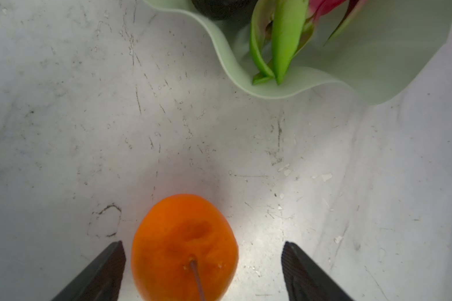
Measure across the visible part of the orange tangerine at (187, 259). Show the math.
Real span ~ 6.1 cm
Edge pixels: (136, 231), (231, 283)
Span in pixels = sqrt((231 - 136)**2 + (283 - 231)**2) = 108 px
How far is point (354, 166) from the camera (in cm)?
17.1
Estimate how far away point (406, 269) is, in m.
0.16
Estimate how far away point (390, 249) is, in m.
0.17
